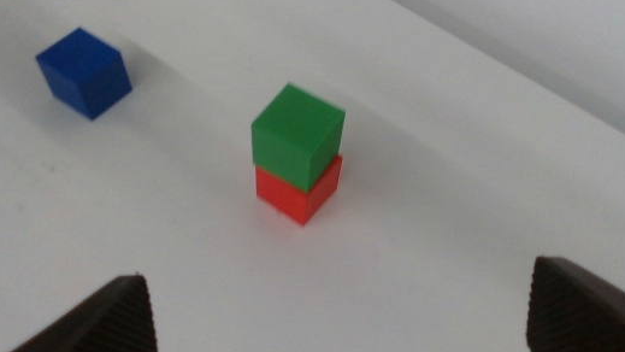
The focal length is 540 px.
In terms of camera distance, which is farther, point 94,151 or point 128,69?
point 128,69

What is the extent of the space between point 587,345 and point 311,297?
32.0 cm

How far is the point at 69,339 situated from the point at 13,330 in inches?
13.50

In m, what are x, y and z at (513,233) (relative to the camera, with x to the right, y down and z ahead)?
(0.169, 0.048, 0.456)

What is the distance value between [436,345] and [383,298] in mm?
50

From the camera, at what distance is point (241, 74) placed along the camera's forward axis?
20.63 inches

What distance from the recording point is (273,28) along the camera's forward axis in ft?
1.847

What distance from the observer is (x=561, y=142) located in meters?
0.517

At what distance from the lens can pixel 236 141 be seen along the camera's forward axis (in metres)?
0.480

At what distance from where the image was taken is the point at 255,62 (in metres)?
0.535

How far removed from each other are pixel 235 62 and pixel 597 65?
382 millimetres

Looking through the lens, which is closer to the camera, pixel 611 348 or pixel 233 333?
pixel 611 348

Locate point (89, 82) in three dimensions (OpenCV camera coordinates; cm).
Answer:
(-18.4, -7.7, 45.3)

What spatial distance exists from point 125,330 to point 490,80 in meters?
0.519

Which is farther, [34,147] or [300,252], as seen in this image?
[34,147]

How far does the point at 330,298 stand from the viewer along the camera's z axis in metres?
0.410

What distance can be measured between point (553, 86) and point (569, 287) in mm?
552

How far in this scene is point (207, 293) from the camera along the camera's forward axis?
1.324ft

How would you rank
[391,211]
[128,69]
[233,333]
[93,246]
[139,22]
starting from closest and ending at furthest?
[233,333]
[93,246]
[391,211]
[128,69]
[139,22]

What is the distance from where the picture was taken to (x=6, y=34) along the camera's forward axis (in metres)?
0.525

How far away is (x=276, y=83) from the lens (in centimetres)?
52.2

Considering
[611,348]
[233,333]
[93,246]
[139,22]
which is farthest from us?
[139,22]

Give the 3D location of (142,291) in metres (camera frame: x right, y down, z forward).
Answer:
(-0.034, 0.023, 0.110)
